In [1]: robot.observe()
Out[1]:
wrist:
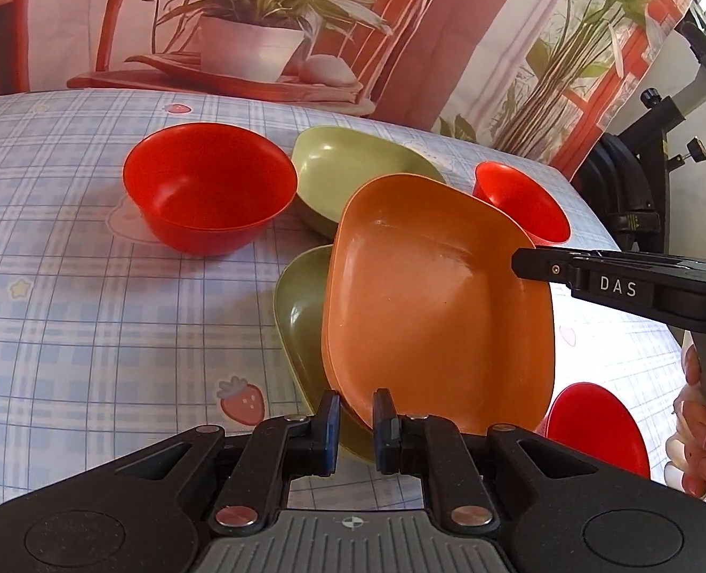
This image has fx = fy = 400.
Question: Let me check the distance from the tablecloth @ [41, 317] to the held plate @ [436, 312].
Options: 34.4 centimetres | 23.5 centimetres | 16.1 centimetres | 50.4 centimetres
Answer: 23.5 centimetres

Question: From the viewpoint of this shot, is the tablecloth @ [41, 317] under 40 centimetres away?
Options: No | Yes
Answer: Yes

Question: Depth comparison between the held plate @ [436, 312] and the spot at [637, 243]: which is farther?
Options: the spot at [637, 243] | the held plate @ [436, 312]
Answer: the spot at [637, 243]

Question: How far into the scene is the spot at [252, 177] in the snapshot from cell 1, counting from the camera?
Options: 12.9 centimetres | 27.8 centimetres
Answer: 27.8 centimetres

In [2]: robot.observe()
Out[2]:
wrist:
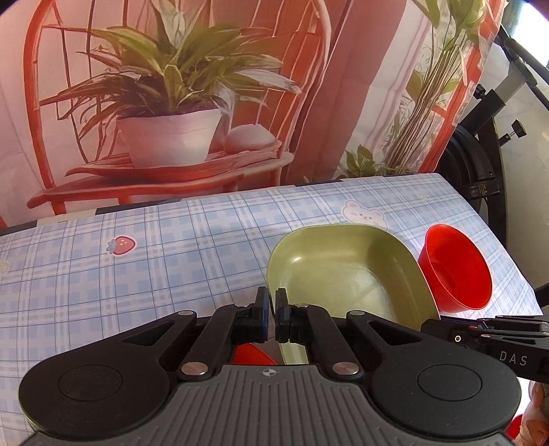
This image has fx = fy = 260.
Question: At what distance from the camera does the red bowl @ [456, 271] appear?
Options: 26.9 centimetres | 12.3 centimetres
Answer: 26.9 centimetres

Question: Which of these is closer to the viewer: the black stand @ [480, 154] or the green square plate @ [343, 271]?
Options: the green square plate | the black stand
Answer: the green square plate

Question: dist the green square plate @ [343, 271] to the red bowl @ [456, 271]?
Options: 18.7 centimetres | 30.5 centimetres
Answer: 18.7 centimetres

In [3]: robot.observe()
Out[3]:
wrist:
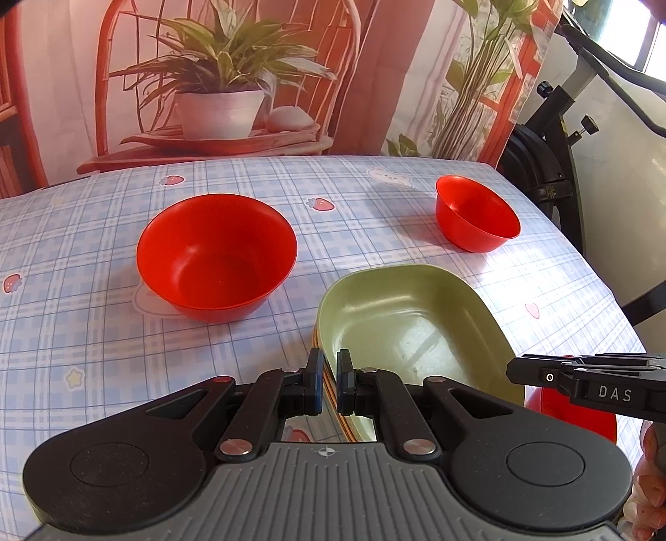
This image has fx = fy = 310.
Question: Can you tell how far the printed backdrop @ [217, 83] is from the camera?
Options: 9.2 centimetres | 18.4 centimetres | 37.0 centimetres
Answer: 37.0 centimetres

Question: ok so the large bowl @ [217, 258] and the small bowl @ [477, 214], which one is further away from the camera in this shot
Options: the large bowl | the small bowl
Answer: the small bowl

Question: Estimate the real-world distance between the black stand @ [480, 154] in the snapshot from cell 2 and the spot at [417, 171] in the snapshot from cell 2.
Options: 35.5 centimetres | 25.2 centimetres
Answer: 25.2 centimetres

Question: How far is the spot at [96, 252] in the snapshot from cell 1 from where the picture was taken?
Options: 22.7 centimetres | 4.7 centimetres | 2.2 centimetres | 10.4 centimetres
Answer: 22.7 centimetres

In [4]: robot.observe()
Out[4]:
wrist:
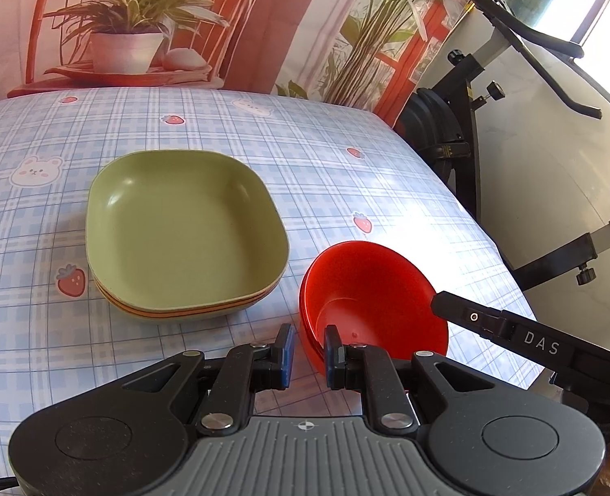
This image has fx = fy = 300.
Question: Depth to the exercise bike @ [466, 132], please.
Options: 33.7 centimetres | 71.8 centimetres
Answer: 71.8 centimetres

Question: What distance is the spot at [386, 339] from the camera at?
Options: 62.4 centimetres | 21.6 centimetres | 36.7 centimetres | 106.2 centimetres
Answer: 21.6 centimetres

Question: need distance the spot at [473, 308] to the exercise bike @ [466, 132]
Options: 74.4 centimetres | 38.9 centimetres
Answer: 74.4 centimetres

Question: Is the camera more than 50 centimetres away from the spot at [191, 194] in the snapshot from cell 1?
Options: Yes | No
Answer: No

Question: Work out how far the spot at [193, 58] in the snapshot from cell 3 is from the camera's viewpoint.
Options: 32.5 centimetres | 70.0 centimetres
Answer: 32.5 centimetres

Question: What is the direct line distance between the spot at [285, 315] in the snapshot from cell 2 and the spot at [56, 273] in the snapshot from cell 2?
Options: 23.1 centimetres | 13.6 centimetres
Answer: 23.1 centimetres

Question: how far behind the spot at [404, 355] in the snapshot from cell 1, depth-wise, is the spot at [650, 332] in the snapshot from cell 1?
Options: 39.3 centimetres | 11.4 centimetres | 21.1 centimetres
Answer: 21.1 centimetres

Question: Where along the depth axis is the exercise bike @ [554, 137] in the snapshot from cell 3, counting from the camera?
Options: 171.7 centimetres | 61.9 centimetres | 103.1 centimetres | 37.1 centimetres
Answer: 61.9 centimetres

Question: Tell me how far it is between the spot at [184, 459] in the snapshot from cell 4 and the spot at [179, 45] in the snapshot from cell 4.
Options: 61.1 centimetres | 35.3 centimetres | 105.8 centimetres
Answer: 61.1 centimetres

